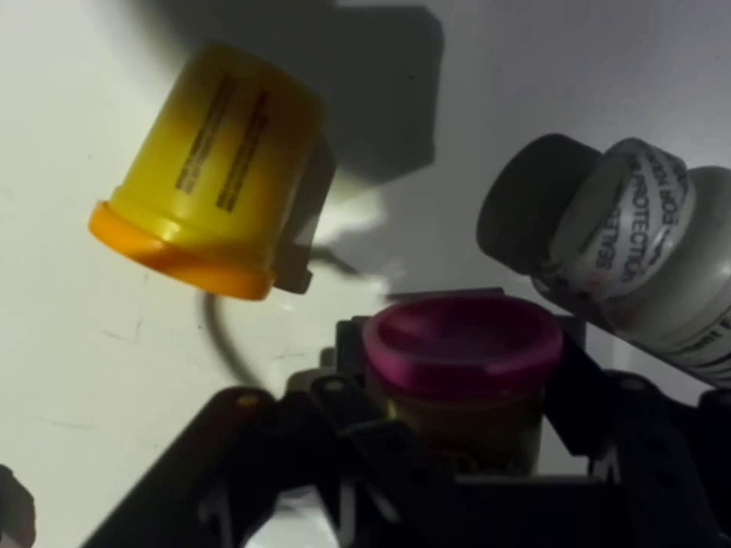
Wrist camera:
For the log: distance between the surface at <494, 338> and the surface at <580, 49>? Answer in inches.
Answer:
Best guess: 3.4in.
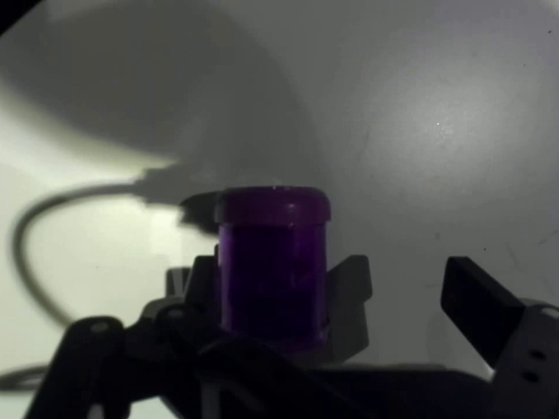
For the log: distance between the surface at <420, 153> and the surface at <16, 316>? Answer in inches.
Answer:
Best guess: 7.8in.
